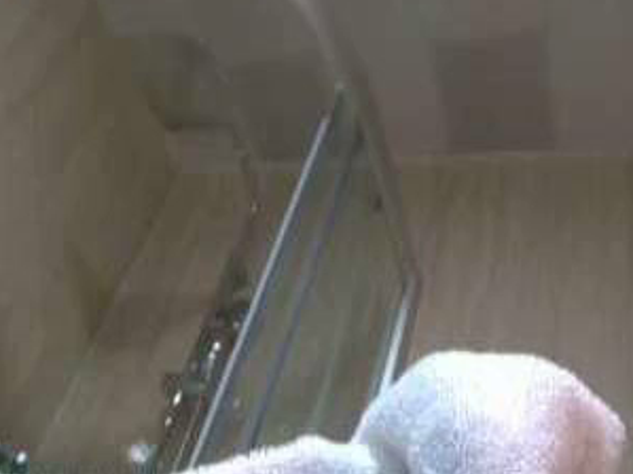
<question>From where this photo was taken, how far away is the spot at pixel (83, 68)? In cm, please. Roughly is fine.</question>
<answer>197 centimetres</answer>
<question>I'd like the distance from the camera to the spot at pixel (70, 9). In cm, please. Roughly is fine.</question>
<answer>194 centimetres</answer>
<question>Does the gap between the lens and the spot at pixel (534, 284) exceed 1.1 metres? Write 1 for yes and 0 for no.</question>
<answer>1</answer>
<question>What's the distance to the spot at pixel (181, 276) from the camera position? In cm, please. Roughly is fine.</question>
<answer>201 centimetres</answer>
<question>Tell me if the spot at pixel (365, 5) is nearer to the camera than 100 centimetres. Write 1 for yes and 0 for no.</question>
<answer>0</answer>
